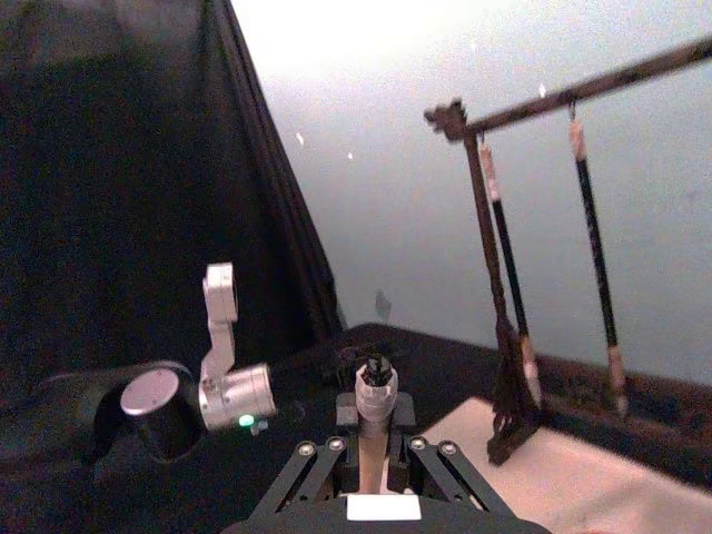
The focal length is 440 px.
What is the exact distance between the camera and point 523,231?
594 mm

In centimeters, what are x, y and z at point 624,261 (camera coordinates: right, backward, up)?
(30.8, -49.3, 0.6)

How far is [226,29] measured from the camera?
102.9 centimetres

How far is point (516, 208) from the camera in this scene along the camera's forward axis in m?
0.59

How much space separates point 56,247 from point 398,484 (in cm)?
92.0

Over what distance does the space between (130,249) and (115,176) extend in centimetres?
15.3

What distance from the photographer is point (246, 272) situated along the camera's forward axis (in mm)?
1050

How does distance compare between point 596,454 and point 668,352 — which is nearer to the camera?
point 596,454

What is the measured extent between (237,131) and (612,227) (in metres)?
0.84

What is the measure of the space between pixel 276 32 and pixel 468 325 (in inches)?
28.36

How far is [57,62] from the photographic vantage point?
33.26 inches

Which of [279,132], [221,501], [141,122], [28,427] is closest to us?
[28,427]

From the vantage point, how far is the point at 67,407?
445mm

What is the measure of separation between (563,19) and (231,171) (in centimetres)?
77.1

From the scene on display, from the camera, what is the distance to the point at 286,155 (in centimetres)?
108.2

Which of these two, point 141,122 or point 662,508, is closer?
point 662,508

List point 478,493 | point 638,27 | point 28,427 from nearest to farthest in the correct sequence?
point 478,493 → point 638,27 → point 28,427

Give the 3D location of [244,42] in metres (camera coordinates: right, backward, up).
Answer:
(-0.261, -1.040, 0.537)

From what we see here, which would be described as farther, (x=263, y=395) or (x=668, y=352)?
(x=668, y=352)

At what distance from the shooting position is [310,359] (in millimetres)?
920

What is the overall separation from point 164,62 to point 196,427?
32.53 inches

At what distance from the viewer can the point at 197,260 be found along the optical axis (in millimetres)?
985

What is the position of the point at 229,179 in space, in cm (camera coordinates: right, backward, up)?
(-29.1, -103.1, 20.7)
